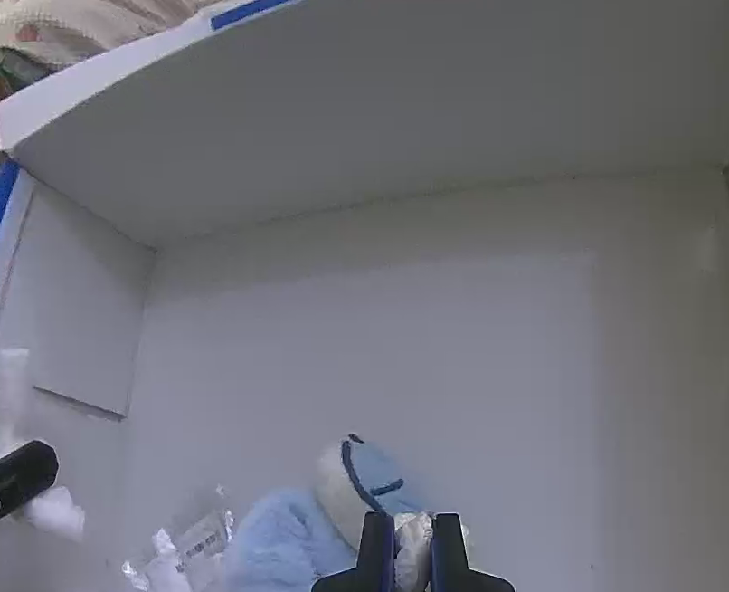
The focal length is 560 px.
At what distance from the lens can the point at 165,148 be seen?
24.4 cm

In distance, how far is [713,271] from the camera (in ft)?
0.642

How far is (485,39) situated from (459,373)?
0.131 m

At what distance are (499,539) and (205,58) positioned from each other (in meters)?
0.215

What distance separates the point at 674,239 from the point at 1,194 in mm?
316

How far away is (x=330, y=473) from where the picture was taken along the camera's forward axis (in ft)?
0.606

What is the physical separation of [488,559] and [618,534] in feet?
0.165

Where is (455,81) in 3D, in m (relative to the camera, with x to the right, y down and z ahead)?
(0.032, -0.082, 0.198)

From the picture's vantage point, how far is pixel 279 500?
0.640 feet

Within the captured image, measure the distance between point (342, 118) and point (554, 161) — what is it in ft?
0.304

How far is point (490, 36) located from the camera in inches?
6.88

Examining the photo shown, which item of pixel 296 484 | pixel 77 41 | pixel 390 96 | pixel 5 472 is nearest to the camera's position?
pixel 5 472

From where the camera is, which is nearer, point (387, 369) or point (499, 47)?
point (499, 47)

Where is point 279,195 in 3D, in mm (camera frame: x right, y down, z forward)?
(-43, -51, 278)

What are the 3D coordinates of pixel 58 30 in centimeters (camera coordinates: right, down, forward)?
(-32.6, -29.5, 48.0)

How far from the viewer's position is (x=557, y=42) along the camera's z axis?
172 millimetres

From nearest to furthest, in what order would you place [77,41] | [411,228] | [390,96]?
1. [390,96]
2. [411,228]
3. [77,41]

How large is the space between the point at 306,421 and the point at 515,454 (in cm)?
9.5

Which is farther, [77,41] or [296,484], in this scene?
[77,41]

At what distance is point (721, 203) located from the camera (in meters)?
0.204

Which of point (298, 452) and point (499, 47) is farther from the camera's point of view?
point (298, 452)

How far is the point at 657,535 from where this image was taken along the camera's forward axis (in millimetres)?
168

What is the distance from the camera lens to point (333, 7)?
171mm
